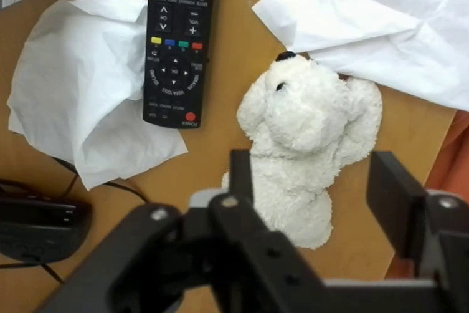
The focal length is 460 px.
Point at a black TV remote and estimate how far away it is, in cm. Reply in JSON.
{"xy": [178, 15], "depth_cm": 35.0}
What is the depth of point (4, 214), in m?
0.435
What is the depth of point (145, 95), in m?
0.384
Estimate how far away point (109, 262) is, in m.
0.097
